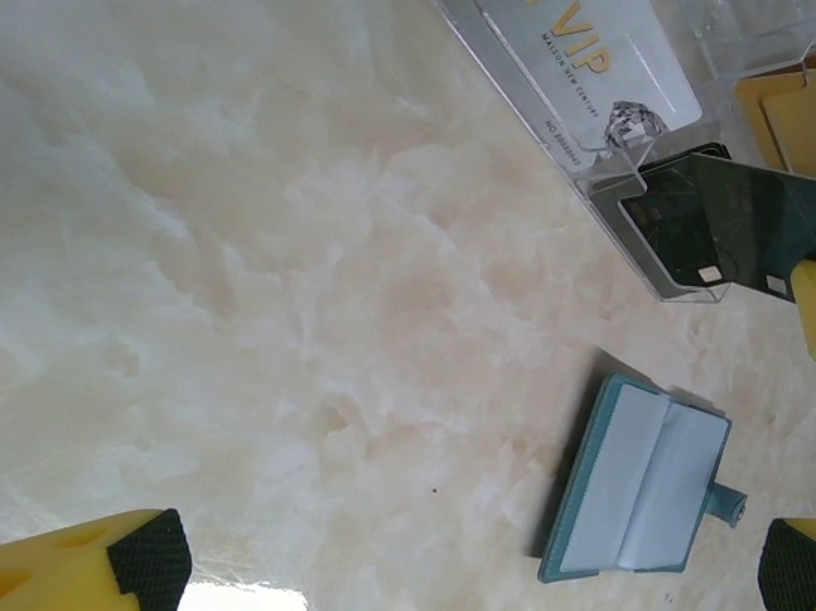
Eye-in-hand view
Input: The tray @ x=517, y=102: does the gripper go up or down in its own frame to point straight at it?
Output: Move up.
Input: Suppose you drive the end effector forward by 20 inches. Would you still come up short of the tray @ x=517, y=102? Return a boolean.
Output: False
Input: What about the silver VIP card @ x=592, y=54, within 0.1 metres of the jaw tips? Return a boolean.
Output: False
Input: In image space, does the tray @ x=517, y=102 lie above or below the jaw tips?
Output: The tray @ x=517, y=102 appears above the jaw tips in the image.
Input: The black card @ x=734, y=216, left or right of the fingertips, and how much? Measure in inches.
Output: 4.2 inches right.
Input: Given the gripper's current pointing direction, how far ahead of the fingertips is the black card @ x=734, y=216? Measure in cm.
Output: That'd be 17.0 centimetres.
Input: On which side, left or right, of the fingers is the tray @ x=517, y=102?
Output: Right, judging by the image.
